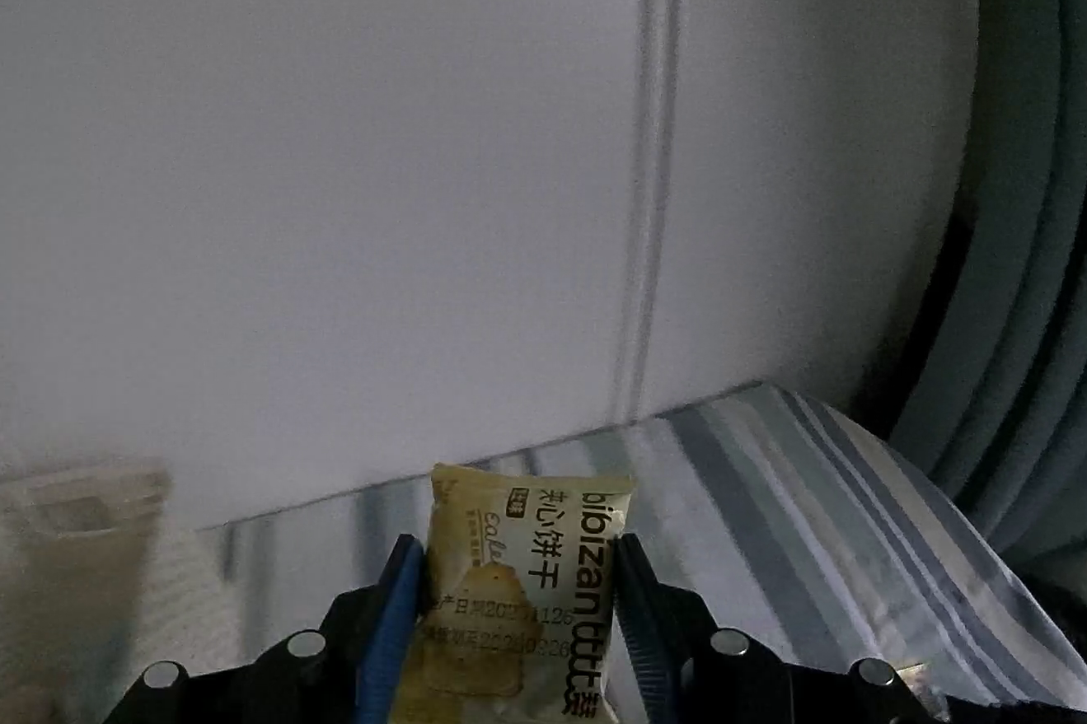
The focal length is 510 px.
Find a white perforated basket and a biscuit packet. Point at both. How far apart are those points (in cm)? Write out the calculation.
White perforated basket: pixel (191, 623), depth ≈ 25.5 cm
Biscuit packet: pixel (512, 637), depth ≈ 10.3 cm
Offset in the image plane ≈ 22.0 cm
Depth offset = 25.5 - 10.3 = 15.2 cm
Distance = √(offset in the image plane² + depth offset²) = √(22.0² + 15.2²) = 26.7 cm
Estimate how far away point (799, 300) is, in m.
0.39
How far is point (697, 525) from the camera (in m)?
0.33
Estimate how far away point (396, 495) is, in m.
0.34
